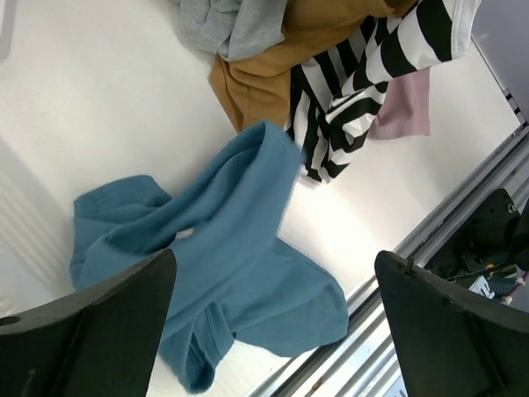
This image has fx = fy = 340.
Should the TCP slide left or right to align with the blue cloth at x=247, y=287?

left

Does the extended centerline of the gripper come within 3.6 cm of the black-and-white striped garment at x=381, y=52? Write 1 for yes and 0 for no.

0

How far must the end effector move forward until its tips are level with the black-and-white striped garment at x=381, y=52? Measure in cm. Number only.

20.8

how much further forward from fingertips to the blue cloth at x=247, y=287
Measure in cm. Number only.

9.2

